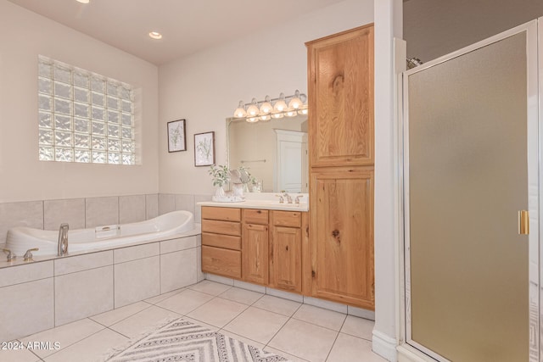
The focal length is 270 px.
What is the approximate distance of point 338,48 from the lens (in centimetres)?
211

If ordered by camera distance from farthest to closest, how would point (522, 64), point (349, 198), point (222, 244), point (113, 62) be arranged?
point (113, 62) > point (222, 244) > point (349, 198) > point (522, 64)

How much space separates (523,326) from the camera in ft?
3.69

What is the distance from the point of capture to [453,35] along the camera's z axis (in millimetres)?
2525

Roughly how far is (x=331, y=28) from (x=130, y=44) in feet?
8.13

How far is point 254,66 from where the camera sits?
3170mm

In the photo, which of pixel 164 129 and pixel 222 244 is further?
pixel 164 129

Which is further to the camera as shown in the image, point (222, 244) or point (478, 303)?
point (222, 244)

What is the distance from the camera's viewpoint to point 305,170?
277 centimetres

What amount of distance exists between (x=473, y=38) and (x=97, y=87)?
413 cm

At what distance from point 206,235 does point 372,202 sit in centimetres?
181

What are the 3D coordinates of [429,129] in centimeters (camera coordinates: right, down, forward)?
(90, -29, 152)

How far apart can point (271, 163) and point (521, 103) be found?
7.19 feet

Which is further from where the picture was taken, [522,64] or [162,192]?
[162,192]

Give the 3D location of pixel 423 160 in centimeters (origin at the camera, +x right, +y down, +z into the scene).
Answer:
(88, -12, 155)

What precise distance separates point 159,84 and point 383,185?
362cm

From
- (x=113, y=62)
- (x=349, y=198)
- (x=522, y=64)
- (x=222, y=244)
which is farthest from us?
(x=113, y=62)

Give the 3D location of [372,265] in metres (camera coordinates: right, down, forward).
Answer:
(0.75, 0.63, 1.99)

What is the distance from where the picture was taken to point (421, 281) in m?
1.56

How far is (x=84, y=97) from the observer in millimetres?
3232

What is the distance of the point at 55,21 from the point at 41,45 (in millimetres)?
323

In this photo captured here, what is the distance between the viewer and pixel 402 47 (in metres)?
1.70

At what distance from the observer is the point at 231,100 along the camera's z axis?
3354 mm
